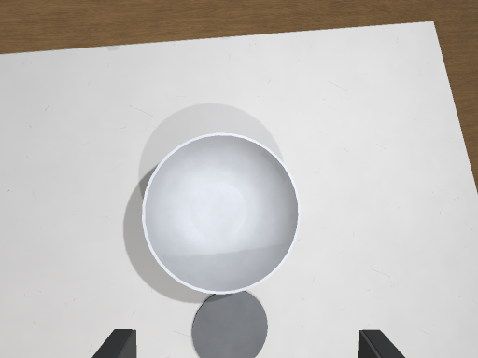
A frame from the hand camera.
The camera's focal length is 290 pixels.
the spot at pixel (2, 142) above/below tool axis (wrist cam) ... up by 3.5 inches
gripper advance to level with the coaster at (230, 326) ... 9.5 inches
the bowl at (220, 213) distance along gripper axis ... 10.5 inches
